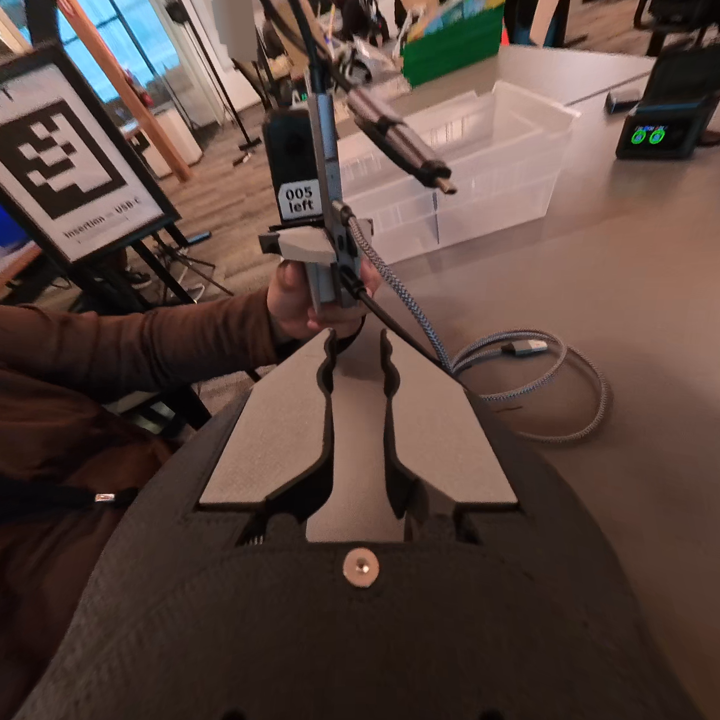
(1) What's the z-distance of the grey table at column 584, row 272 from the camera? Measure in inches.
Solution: 11.9 inches
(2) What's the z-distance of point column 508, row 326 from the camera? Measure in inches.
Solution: 11.5 inches
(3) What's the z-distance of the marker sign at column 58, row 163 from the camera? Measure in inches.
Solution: 21.8 inches
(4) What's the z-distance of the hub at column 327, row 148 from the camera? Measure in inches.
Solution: 5.8 inches
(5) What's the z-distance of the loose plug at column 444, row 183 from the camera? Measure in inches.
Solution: 3.8 inches
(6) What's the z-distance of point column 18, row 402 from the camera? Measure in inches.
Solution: 11.7 inches
